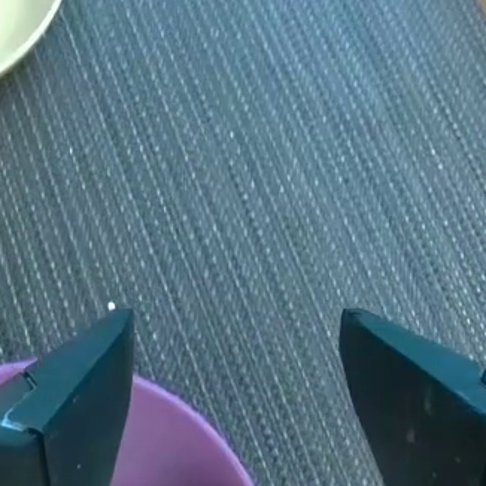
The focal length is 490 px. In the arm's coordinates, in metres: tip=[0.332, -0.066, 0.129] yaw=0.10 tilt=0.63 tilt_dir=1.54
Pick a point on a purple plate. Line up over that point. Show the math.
Purple plate: at (175, 419)
Going straight down, the gripper lands at: (197, 364)
Offset right in the image: about -0.012 m
Offset up in the image: about -0.025 m
Image right, in the arm's axes = (cos(yaw), sin(yaw)) = (cos(0.10), sin(0.10)) = (0.995, 0.100)
Image up, in the arm's axes = (-sin(yaw), cos(yaw)) = (-0.100, 0.995)
Move = offset right * image right + offset up * image up = -0.012 * (0.995, 0.100) + (-0.025) * (-0.100, 0.995) = (-0.009, -0.026) m
Target = tip + move = (0.332, -0.066) + (-0.009, -0.026) = (0.323, -0.092) m
Length of the move = sqrt((-0.009)^2 + (-0.026)^2) = 0.028 m
Lined up before moving (within 0.02 m)? 0.028 >= 0.02, so no
